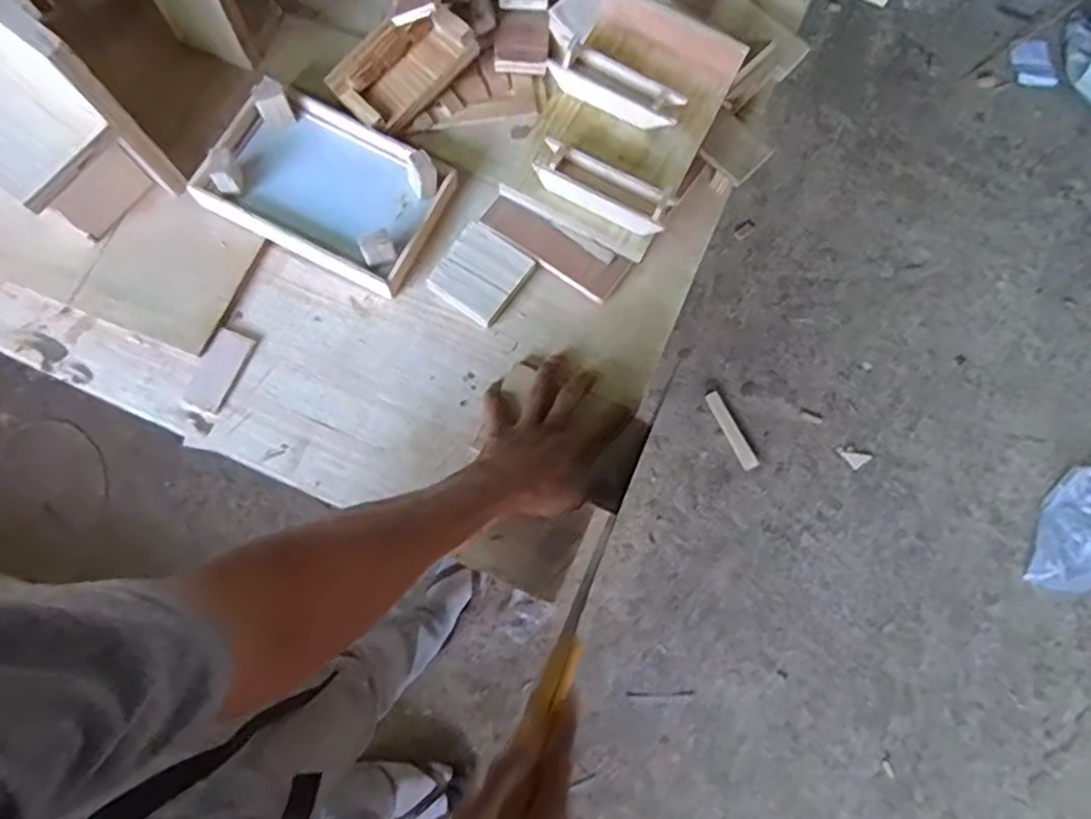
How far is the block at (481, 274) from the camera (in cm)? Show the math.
Endpoints: (505, 240), (456, 309)
True size ≈ 8.3 cm
Apparent size = √((505 - 456)² + (309 - 240)²) = 85 px
Focal length ≈ 640 px
Distance = focal length × true size / apparent size = 640 × 8.3 / 85 = 62.5 cm
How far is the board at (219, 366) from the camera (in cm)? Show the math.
Endpoints: (239, 332), (194, 411)
True size ≈ 8.6 cm
Apparent size = √((239 - 194)² + (411 - 332)²) = 91 px
Distance = focal length × true size / apparent size = 640 × 8.6 / 91 = 60.5 cm
